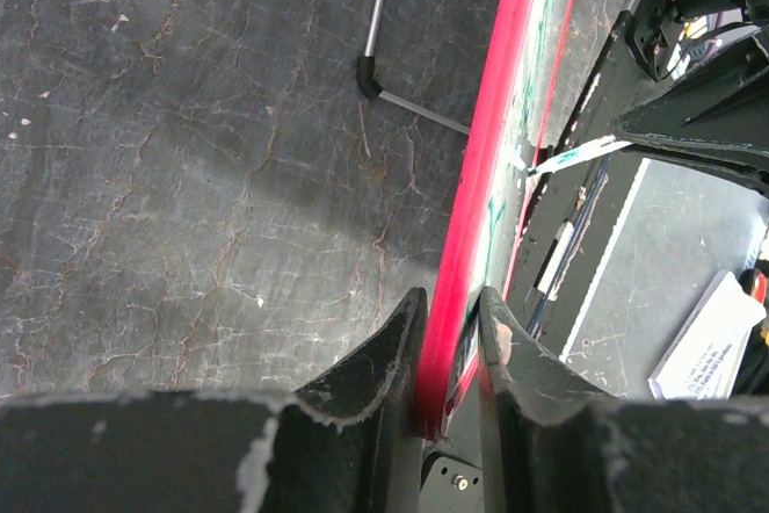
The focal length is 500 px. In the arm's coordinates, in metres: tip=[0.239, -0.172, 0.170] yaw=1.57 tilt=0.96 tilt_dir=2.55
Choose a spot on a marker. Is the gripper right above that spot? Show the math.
Marker: pixel (603, 144)
Where the gripper would land: (265, 238)
Offset right in the picture ≈ 0.159 m
Offset up in the picture ≈ 0.051 m
Picture right, in the arm's axes = (cos(yaw), sin(yaw)) = (cos(1.57), sin(1.57)) = (0.001, 1.000)
Picture up, in the arm's axes = (-sin(yaw), cos(yaw)) = (-1.000, 0.001)
Move = offset right * picture right + offset up * picture up = 0.159 * (0.001, 1.000) + 0.051 * (-1.000, 0.001) = (-0.051, 0.159) m
Goal = tip + move = (0.239, -0.172) + (-0.051, 0.159) = (0.188, -0.013) m
Length of the move = sqrt((-0.051)^2 + 0.159^2) = 0.167 m
Lined up (within 0.02 m)? 0.167 >= 0.02, so no
